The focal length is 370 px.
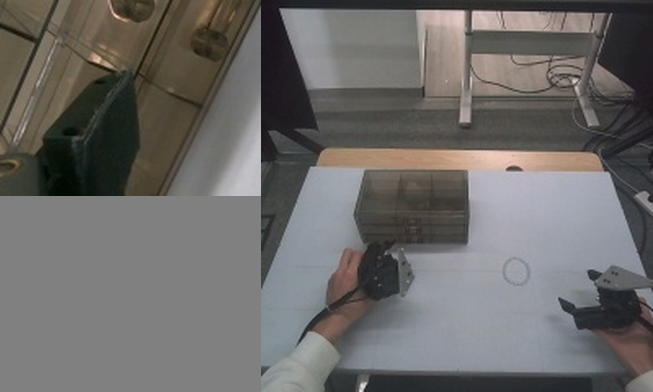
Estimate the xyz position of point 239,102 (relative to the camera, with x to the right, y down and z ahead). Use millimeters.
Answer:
(43, 1, 142)

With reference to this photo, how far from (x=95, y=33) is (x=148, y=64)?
0.02 metres

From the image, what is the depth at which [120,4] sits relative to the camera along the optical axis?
0.413 feet

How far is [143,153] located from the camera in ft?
0.48

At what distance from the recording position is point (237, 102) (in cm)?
14.3

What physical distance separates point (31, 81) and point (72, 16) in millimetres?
24

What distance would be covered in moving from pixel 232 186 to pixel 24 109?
7.6cm

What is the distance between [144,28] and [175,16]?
1.2 centimetres

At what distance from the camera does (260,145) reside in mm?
128

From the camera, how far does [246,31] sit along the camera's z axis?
146 millimetres

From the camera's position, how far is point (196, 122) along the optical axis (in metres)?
0.15

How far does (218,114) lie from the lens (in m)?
0.15

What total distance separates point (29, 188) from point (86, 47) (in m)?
0.07

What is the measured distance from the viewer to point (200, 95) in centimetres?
14.7

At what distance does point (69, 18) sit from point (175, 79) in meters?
0.04

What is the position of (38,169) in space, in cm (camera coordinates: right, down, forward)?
(-1.7, 1.4, 7.4)

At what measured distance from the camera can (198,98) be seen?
5.78 inches

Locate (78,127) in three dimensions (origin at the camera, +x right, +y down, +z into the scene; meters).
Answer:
(-0.010, 0.006, 0.081)
